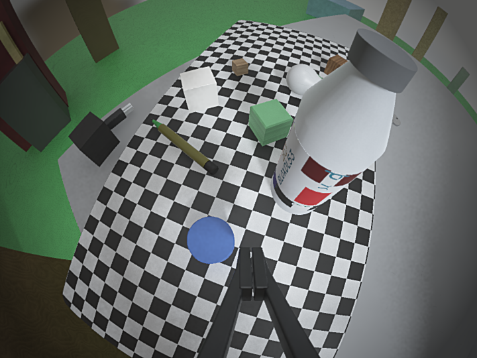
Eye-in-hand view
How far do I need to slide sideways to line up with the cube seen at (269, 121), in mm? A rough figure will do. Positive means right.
+22
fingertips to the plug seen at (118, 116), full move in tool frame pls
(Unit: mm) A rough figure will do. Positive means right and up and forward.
(-173, +103, +128)
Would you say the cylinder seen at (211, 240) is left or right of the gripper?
left
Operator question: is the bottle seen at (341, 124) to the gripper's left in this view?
No
